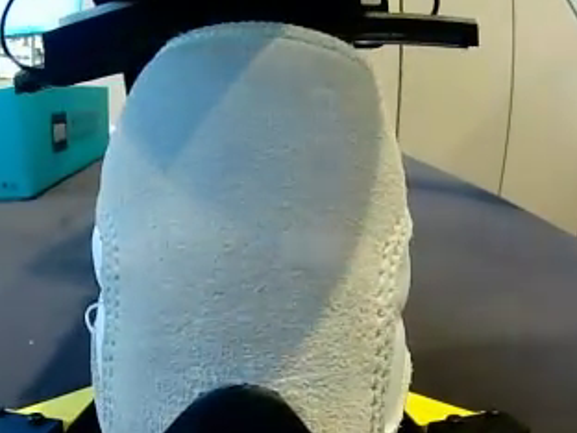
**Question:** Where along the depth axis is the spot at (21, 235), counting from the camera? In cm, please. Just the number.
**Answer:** 29.0

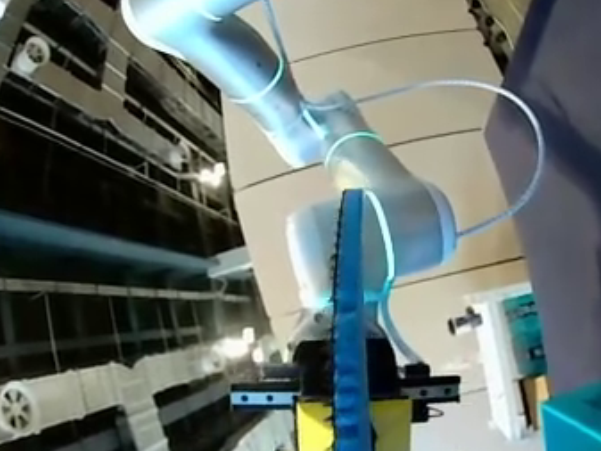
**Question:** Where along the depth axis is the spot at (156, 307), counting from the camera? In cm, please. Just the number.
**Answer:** 554.1

